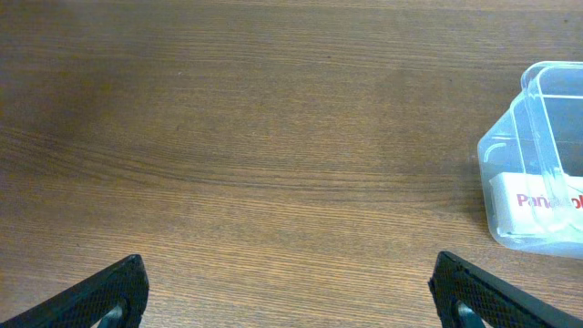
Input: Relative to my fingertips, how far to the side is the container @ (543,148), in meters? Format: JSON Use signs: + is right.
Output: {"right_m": 0.175}
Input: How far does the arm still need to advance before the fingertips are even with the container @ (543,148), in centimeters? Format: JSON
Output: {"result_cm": 11.7}
